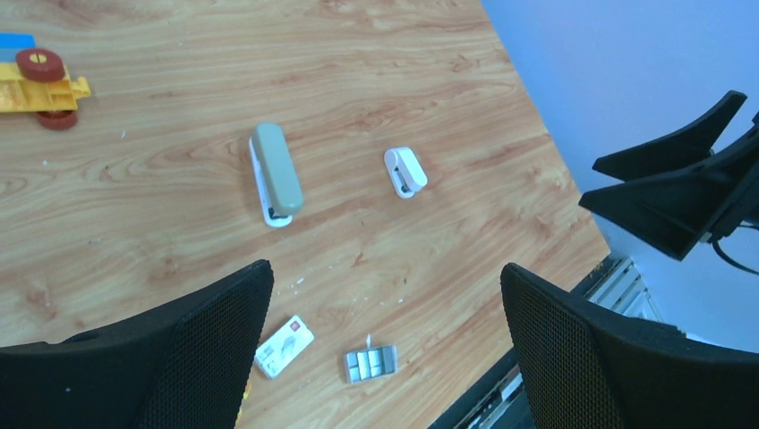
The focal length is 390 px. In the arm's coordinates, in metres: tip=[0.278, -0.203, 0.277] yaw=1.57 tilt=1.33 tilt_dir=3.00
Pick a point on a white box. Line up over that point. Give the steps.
White box: pixel (291, 339)
Where the gripper would land: (244, 335)
Gap right in the picture: about 0.041 m
Gap up in the picture: about -0.002 m
Picture right, in the arm's axes = (cos(yaw), sin(yaw)) = (cos(1.57), sin(1.57)) = (0.001, 1.000)
Picture up, in the arm's axes = (-sin(yaw), cos(yaw)) = (-1.000, 0.001)
Move = gap right * picture right + gap up * picture up = 0.041 * (0.001, 1.000) + (-0.002) * (-1.000, 0.001) = (0.002, 0.041) m
New position = tip + move = (0.278, -0.203) + (0.002, 0.041) = (0.280, -0.162) m
Length of the move = sqrt(0.002^2 + 0.041^2) = 0.041 m
Lined up to begin with (within 0.02 m)? 0.041 >= 0.02, so no
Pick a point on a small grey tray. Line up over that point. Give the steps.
Small grey tray: pixel (372, 362)
Where the gripper would land: (244, 335)
Gap right in the picture: about 0.136 m
Gap up in the picture: about -0.018 m
Picture right, in the arm's axes = (cos(yaw), sin(yaw)) = (cos(1.57), sin(1.57)) = (0.001, 1.000)
Picture up, in the arm's axes = (-sin(yaw), cos(yaw)) = (-1.000, 0.001)
Move = gap right * picture right + gap up * picture up = 0.136 * (0.001, 1.000) + (-0.018) * (-1.000, 0.001) = (0.018, 0.136) m
New position = tip + move = (0.278, -0.203) + (0.018, 0.136) = (0.296, -0.067) m
Length of the move = sqrt(0.018^2 + 0.136^2) = 0.137 m
Lined up to begin with (within 0.02 m)? 0.137 >= 0.02, so no
